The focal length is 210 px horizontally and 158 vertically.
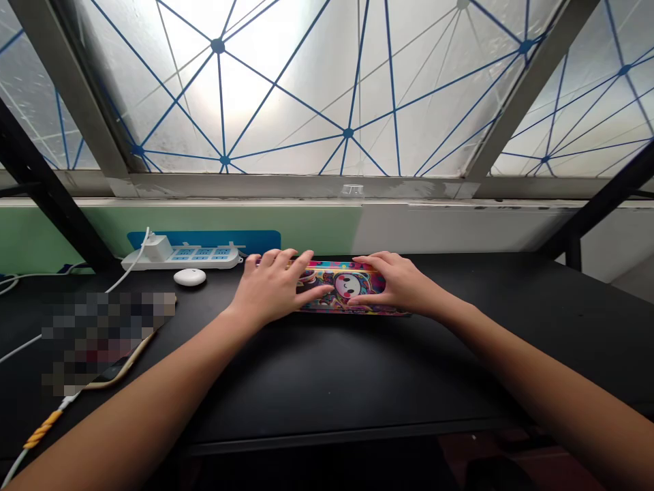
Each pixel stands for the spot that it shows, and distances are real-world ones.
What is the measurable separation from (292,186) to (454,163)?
0.394 metres

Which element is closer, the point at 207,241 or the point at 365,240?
the point at 207,241

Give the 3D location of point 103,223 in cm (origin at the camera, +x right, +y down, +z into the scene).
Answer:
(-47.5, -6.1, 38.8)

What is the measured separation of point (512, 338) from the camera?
282 millimetres

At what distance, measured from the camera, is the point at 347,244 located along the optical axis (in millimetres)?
576

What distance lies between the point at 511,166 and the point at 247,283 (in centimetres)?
79.2

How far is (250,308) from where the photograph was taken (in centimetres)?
25.9

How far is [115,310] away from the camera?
0.375 m

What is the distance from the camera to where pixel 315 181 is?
0.508 m

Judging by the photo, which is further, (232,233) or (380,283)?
(232,233)

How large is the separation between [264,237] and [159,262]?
0.235 meters

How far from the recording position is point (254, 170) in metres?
0.460

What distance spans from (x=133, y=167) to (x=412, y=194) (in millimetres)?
652

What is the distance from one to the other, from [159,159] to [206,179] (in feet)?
0.332

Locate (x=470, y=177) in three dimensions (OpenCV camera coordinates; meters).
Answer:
(0.349, -0.225, 0.594)

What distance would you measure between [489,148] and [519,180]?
225mm

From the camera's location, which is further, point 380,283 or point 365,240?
point 365,240

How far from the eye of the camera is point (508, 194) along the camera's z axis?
0.697m

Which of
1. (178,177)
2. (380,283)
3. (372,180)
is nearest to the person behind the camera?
(380,283)

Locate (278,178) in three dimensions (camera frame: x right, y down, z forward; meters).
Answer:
(-0.115, -0.206, 0.486)

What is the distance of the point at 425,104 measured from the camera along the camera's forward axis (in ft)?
1.501

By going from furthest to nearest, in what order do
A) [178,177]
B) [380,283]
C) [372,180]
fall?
[372,180]
[178,177]
[380,283]

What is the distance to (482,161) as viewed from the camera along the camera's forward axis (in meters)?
0.570
